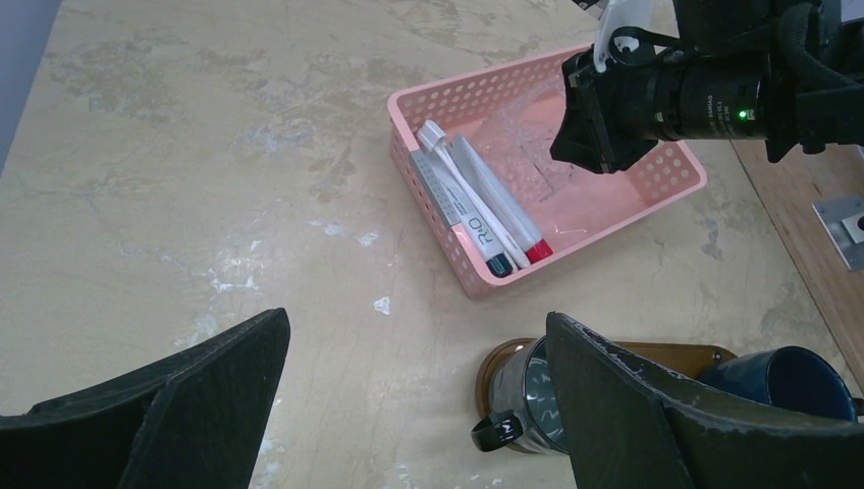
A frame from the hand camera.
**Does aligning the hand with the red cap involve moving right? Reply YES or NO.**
YES

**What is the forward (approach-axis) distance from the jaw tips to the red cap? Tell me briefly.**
The red cap: 224 millimeters.

